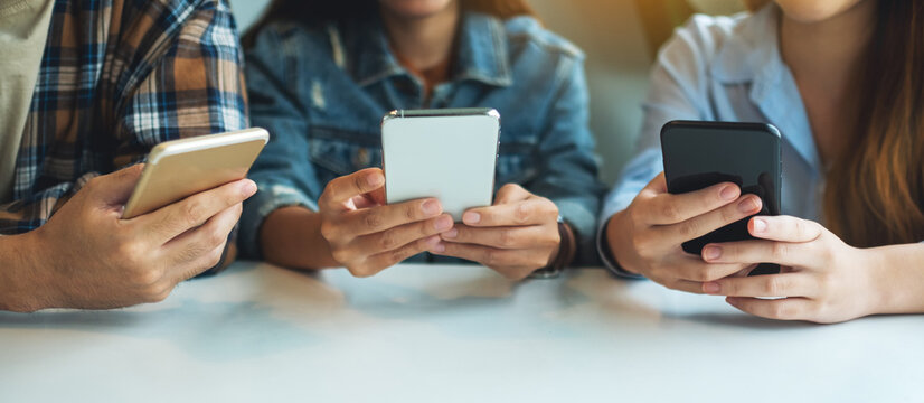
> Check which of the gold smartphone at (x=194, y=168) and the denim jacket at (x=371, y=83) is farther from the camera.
denim jacket
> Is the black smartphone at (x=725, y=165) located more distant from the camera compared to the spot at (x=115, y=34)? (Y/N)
N
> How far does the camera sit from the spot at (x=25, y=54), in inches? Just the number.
33.1
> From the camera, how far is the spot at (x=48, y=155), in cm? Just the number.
89.1
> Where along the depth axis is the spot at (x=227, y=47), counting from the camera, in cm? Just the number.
91.3
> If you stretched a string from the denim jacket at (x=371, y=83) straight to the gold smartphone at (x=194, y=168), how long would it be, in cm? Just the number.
39.4
